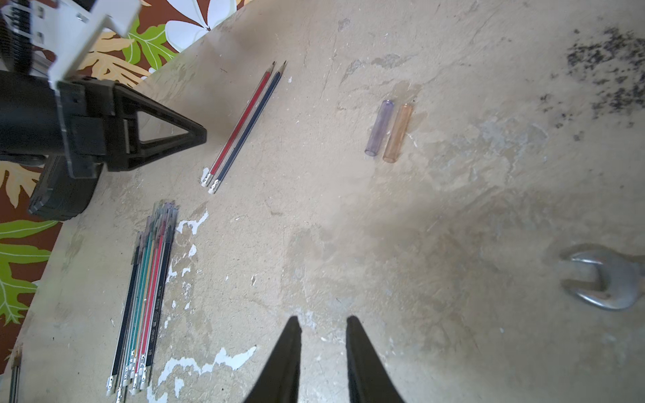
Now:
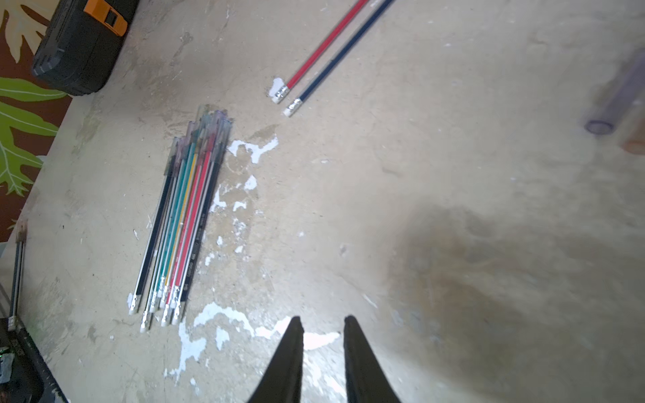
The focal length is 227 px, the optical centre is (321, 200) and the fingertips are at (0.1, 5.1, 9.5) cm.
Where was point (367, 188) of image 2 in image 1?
[263, 230]
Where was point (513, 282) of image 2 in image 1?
[347, 266]
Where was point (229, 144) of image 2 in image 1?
[177, 225]
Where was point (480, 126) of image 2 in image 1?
[319, 168]
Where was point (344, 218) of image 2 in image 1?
[252, 255]
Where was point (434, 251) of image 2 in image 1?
[304, 260]
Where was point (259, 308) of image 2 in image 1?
[203, 349]
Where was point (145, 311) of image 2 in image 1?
[119, 387]
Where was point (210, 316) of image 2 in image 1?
[170, 371]
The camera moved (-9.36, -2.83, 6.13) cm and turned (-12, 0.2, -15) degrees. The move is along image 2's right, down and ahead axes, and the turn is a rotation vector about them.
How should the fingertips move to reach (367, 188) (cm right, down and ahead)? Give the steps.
Match in image 1: (263, 230)
Lens distortion: small
With the camera's turn undone = (263, 230) rotated by (12, -0.2, 15) degrees = (262, 167)
Disparity in x = 262 - 367 = -105 px
Pixels from centre = 262 - 321 = -59 px
Depth = (focal length · move right - pixels from centre · move ahead) / disparity = (227 · (-9.36) - (-59) · 6.13) / (-105) = (-2124.72 - (-361.67)) / (-105) = -1763.05 / (-105) = 16.8 cm
Right of the camera = (x - centre x) · depth / focal length = (367 - 321) · 16.8 / 227 = 3.4 cm
Down from the camera = (y - centre y) · depth / focal length = (188 - 200) · 16.8 / 227 = -0.9 cm
From the fingertips = (right, down, depth) - fingertips = (3.4, -0.9, 16.8) - (0.1, 5.1, 9.5) = (3.3, -6.0, 7.3) cm
Would the fingertips close on that exact spot? no
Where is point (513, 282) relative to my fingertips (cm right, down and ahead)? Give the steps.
Match in image 1: (347, 266)
Lens distortion: small
With the camera's turn undone = (347, 266) rotated by (12, -0.2, 15) degrees = (334, 221)
Disparity in x = 334 - 513 = -179 px
Pixels from centre = 334 - 321 = 13 px
Depth = (focal length · move right - pixels from centre · move ahead) / disparity = (227 · (-9.36) - 13 · 6.13) / (-179) = (-2124.72 - 79.69) / (-179) = -2204.41 / (-179) = 12.3 cm
Right of the camera ≈ 10.5 cm
Down from the camera ≈ 4.2 cm
From the fingertips = (right, down, depth) - fingertips = (10.5, 4.2, 12.3) - (0.1, 5.1, 9.5) = (10.4, -0.9, 2.8) cm
Would the fingertips close on that exact spot? no
